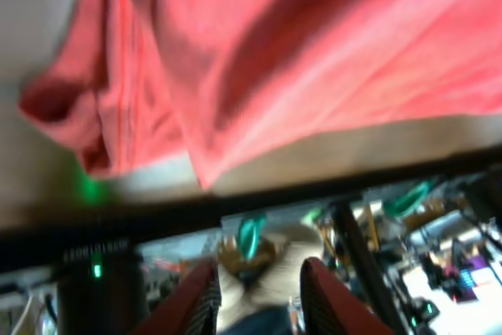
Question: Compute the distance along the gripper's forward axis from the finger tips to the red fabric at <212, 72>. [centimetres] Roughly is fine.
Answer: 5

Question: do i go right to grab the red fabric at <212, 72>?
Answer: No.

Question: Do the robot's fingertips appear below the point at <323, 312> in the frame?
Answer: No.

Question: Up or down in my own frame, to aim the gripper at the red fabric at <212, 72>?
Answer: up

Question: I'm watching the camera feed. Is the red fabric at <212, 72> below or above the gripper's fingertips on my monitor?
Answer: Above.

